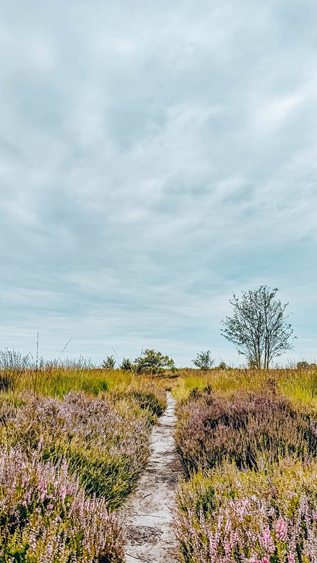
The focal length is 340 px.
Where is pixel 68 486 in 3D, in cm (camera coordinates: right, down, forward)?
(-86, 195, 328)

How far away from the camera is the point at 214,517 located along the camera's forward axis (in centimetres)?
305

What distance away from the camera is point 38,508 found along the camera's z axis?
272 cm

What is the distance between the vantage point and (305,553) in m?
2.07

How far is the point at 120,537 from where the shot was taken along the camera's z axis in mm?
2826

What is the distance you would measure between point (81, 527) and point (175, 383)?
64.8 ft

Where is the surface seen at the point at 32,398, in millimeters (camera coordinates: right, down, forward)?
(-2451, 2291, 6730)

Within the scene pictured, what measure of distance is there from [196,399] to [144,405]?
5.03 feet

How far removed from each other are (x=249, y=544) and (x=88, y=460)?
8.23 feet

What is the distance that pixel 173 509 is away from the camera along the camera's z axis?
359cm

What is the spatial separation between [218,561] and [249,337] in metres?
24.0

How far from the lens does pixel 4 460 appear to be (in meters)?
3.44

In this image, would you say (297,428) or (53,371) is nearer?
(297,428)

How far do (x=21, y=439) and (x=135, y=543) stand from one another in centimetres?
189

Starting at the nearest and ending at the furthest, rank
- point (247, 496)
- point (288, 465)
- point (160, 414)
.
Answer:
point (247, 496) → point (288, 465) → point (160, 414)

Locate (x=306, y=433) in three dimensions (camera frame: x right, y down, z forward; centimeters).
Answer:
(240, 247, 562)

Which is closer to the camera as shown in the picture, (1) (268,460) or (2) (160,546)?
(2) (160,546)

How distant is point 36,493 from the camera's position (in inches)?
119

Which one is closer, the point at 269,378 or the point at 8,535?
the point at 8,535

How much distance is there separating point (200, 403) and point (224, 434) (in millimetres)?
2821

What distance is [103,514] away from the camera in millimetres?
2934

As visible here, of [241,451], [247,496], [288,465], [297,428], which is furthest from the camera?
[297,428]

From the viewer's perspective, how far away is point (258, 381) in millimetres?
12594
